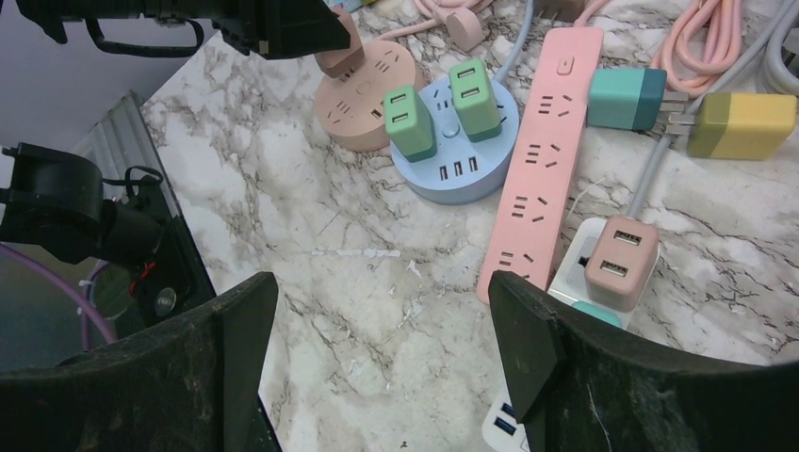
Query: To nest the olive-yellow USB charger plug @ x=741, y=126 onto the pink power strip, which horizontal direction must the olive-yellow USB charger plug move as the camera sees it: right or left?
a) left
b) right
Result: a
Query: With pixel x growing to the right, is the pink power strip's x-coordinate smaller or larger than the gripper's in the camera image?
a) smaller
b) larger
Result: b
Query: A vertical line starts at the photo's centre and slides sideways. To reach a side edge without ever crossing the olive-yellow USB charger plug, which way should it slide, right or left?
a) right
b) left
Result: b
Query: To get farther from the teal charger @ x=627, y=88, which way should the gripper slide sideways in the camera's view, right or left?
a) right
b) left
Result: b
